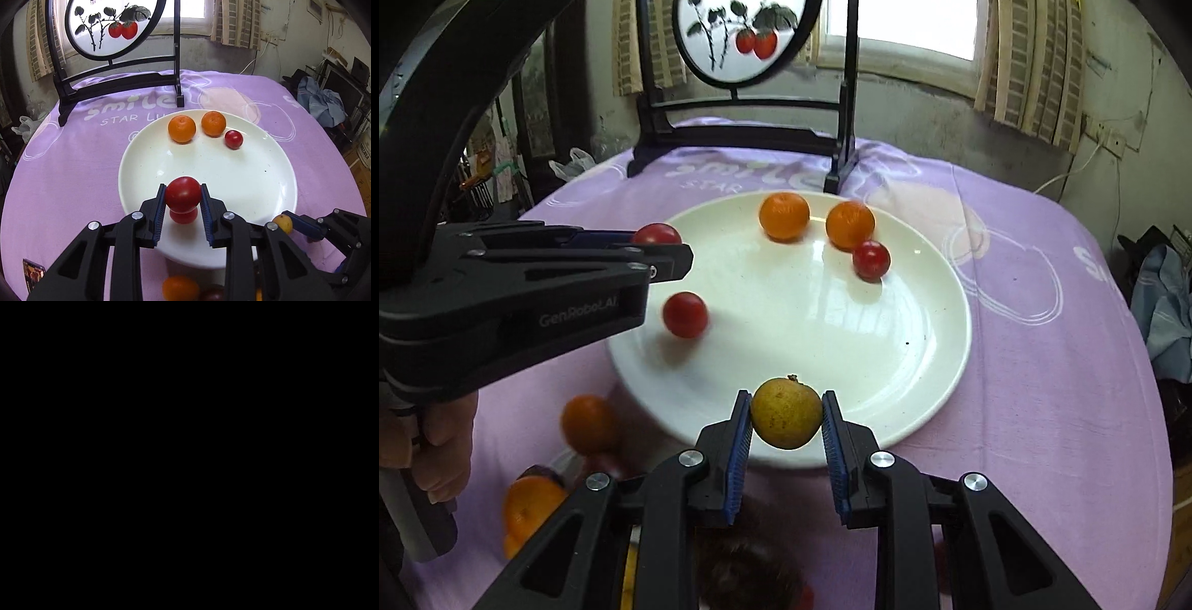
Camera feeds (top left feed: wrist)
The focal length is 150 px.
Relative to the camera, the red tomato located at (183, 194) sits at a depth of 4.1in.
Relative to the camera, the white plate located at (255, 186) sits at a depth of 7.8in.
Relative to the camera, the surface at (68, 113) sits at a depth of 12.6in.
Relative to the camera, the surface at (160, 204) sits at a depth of 3.7in.
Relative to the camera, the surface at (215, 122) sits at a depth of 9.5in.
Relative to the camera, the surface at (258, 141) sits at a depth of 9.6in.
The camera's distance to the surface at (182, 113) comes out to 10.3in.
